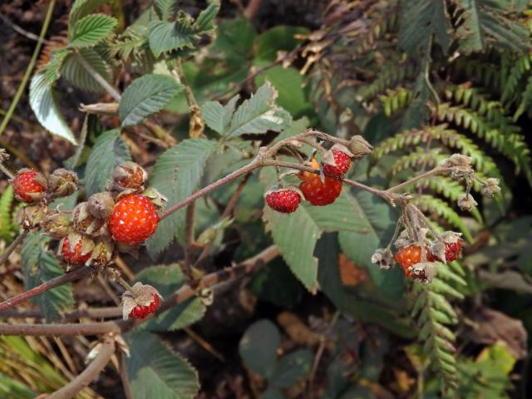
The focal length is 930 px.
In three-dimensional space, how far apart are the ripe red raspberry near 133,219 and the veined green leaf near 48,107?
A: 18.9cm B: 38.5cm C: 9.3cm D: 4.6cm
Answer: C
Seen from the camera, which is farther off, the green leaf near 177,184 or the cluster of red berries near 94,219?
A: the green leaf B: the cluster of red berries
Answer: A
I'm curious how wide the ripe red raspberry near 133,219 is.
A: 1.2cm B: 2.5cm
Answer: A
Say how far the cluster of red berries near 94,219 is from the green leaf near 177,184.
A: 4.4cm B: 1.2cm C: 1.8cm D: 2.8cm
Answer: A
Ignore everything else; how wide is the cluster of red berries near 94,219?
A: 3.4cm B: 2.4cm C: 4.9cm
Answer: A
